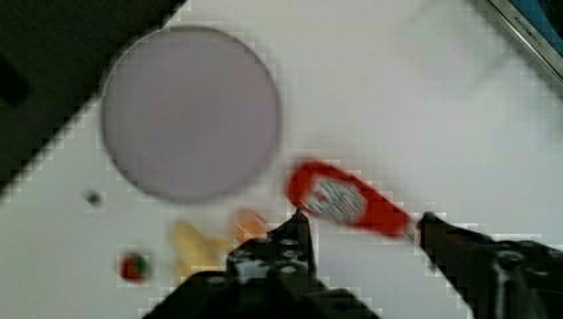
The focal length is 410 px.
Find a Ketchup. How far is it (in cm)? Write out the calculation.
Position in the image: (348, 202)
Opposite edges: (289, 175), (412, 231)
Size in pixels = √((412 − 289)² + (231 − 175)²) = 135 px
Physical size ≈ 18.1 cm
Distance = focal length × physical size ÷ size in pixels = 410 × 18.1 ÷ 135 = 55.0 cm
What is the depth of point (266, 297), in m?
0.105
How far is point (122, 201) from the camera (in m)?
0.548
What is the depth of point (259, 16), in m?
0.546
